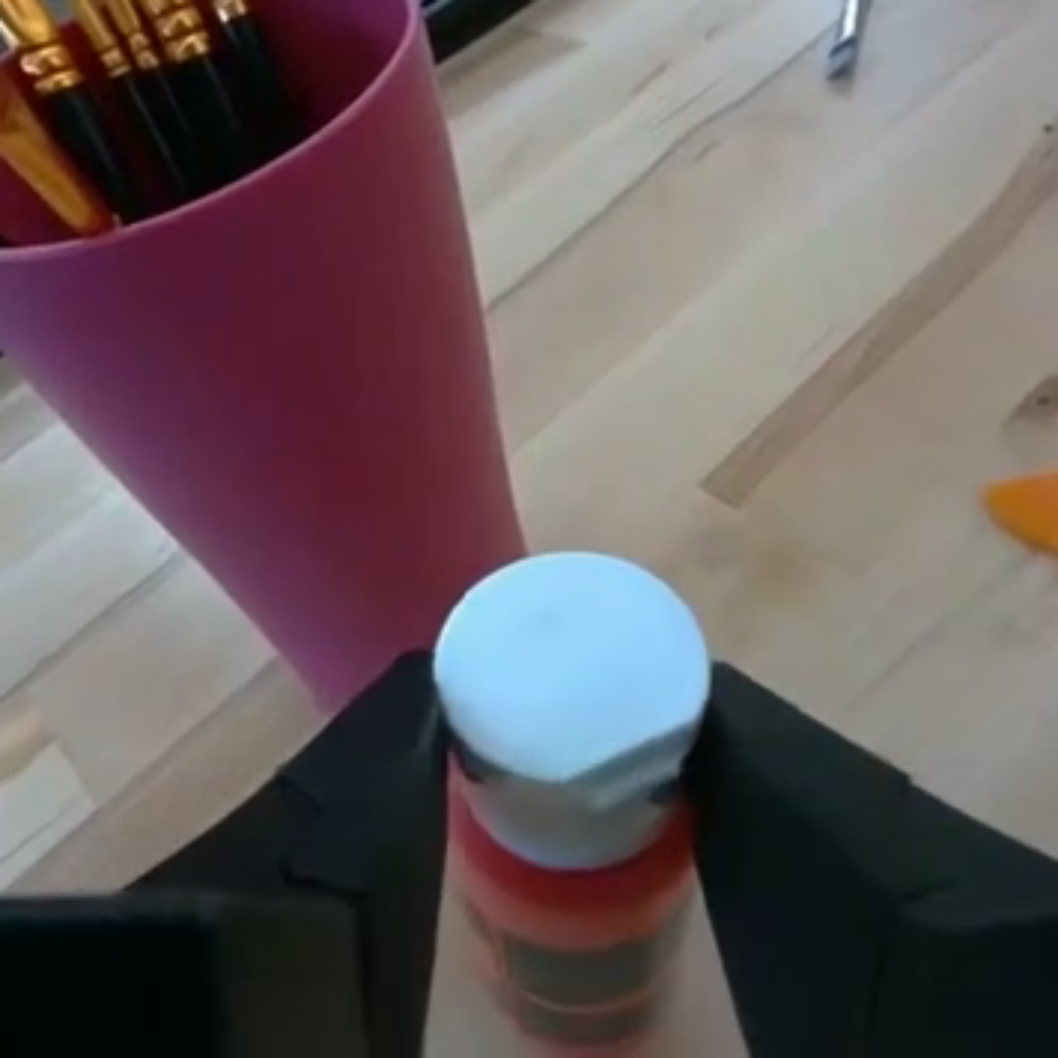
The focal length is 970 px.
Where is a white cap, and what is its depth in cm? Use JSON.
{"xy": [573, 654], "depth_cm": 9.5}
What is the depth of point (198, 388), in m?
0.128
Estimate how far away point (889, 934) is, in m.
0.061
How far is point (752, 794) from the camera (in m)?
0.081
